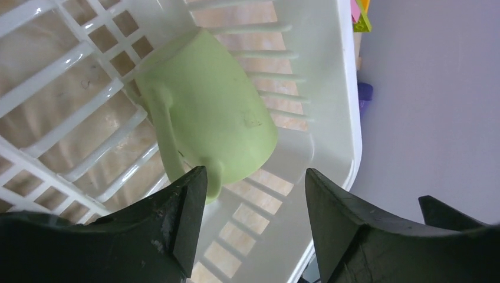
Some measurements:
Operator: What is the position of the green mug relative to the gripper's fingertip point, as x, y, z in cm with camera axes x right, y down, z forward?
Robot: (-2.6, -2.8, 2.5)
